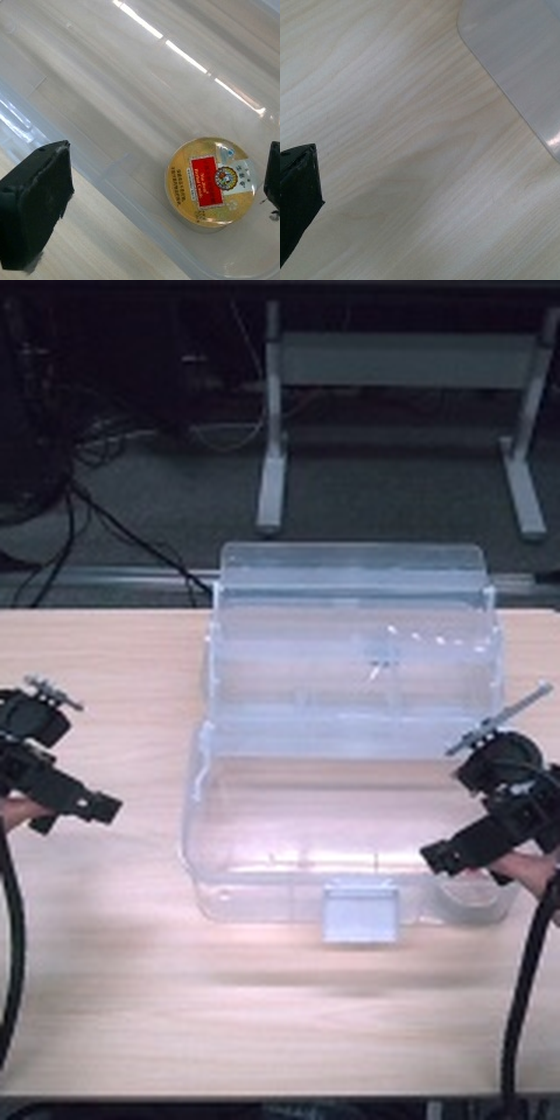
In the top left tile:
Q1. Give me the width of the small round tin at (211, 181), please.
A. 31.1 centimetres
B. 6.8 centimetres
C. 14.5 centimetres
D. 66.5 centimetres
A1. B. 6.8 centimetres

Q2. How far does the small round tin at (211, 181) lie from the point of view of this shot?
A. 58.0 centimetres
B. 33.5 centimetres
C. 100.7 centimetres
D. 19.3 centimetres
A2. D. 19.3 centimetres

